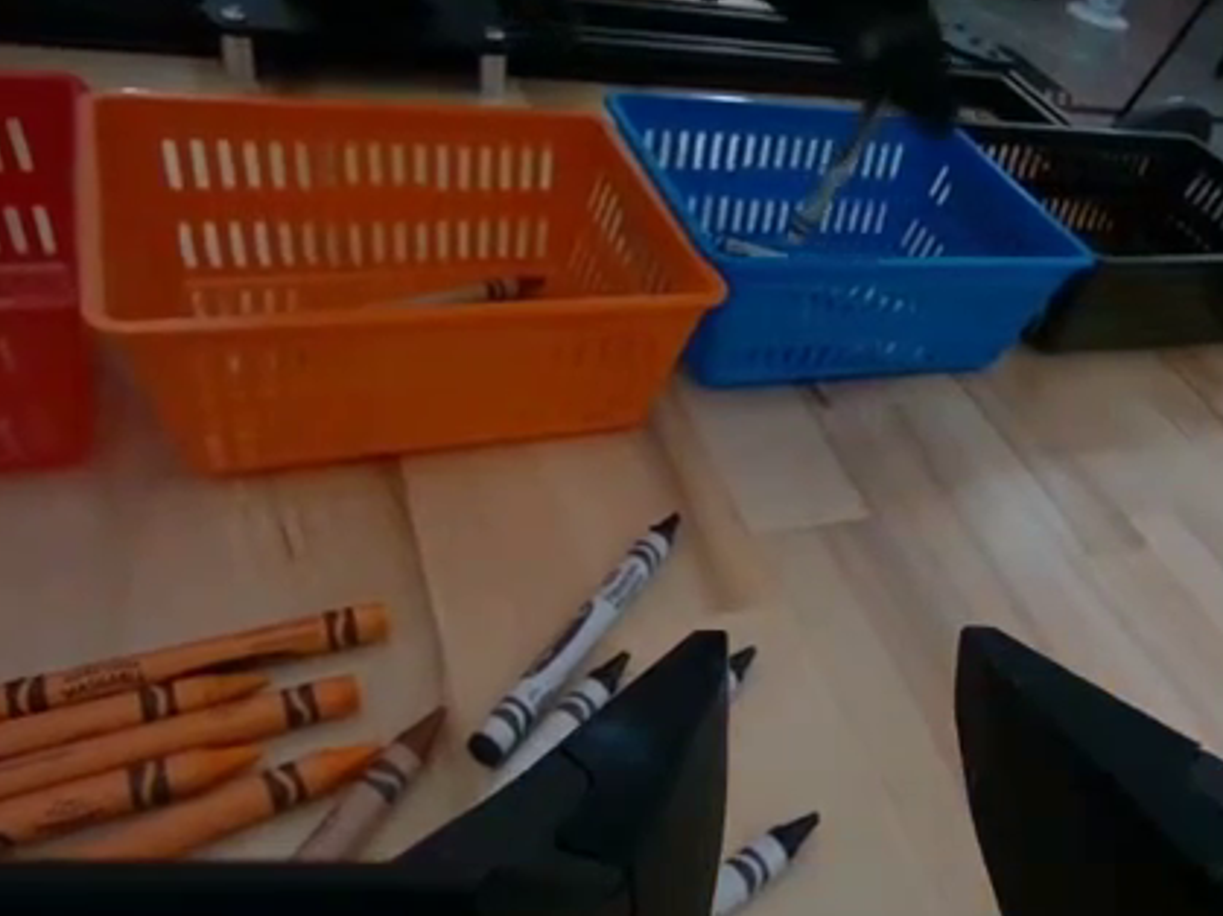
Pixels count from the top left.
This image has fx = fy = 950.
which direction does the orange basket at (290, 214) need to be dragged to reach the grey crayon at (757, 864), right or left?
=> right
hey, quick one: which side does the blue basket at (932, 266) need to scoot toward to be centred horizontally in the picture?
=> left
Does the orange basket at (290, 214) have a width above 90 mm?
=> yes
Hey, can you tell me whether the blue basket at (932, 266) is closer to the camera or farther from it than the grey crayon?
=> farther
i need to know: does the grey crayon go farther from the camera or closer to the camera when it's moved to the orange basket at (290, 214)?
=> farther
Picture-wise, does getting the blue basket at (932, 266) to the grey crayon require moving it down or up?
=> down
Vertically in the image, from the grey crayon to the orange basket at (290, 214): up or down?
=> up
